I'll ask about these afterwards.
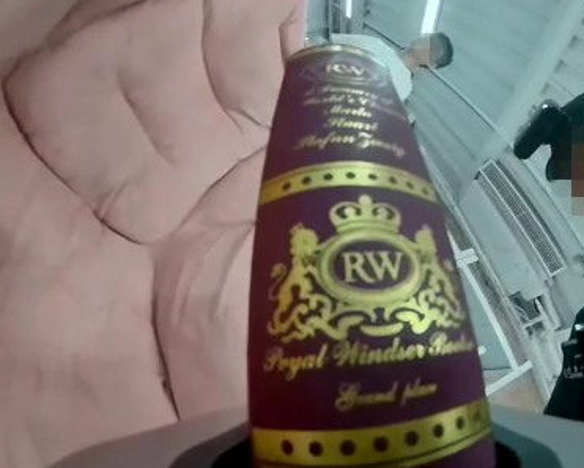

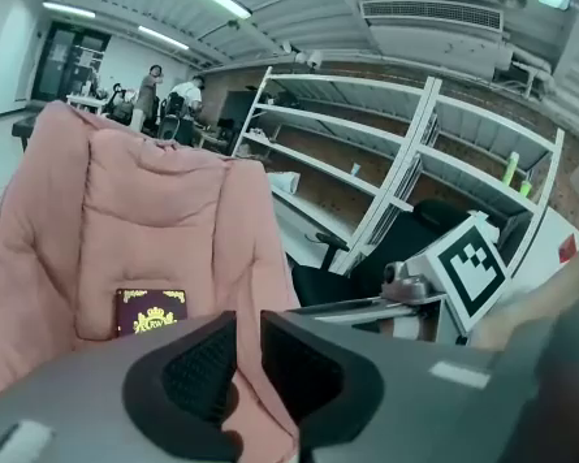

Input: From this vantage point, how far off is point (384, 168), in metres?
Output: 2.08 metres
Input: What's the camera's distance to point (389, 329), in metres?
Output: 0.14 metres
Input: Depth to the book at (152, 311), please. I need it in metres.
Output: 0.35 metres
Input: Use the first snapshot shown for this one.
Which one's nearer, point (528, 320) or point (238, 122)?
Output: point (238, 122)
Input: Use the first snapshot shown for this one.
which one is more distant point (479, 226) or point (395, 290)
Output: point (479, 226)
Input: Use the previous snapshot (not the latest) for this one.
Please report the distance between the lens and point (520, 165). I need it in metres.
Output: 1.66 metres
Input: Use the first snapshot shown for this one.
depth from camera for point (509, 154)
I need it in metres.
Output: 1.79 metres
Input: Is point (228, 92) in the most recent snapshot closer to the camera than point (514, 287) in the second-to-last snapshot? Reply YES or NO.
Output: NO
